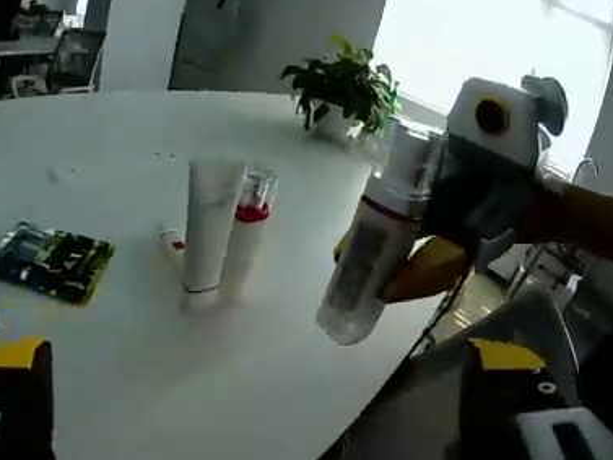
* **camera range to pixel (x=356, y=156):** 1.066 m.
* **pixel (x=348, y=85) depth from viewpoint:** 1.005 m.
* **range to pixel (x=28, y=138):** 0.551 m.
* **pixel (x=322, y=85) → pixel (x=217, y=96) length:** 0.477 m.
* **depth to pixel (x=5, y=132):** 0.539 m.
